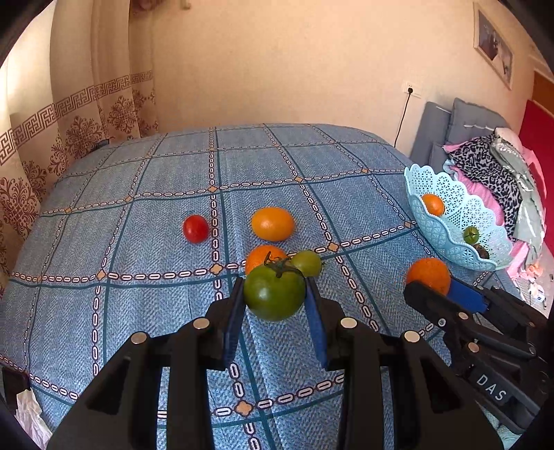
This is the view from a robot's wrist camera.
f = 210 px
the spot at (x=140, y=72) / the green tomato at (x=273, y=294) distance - 112 cm.
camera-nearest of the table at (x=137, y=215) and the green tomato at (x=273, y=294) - The green tomato.
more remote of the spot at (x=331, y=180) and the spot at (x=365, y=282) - The spot at (x=331, y=180).
